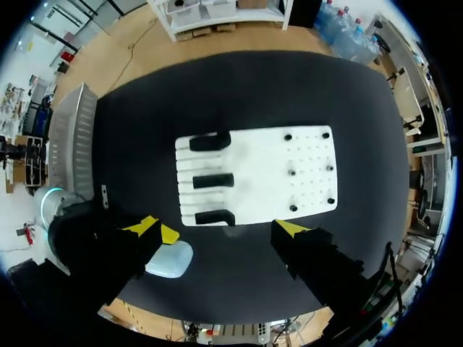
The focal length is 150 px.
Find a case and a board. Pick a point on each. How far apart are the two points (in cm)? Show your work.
Case: at (170, 259), depth ~ 11.2 cm
Board: at (268, 170), depth ~ 24.5 cm
Offset in the image plane ~ 14.4 cm
Depth offset = 24.5 - 11.2 = 13.3 cm
Distance = sqrt(offset in the image plane**2 + depth offset**2) = sqrt(14.4**2 + 13.3**2) = 19.6 cm
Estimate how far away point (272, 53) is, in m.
0.252
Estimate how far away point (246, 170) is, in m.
0.250
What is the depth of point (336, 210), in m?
0.232
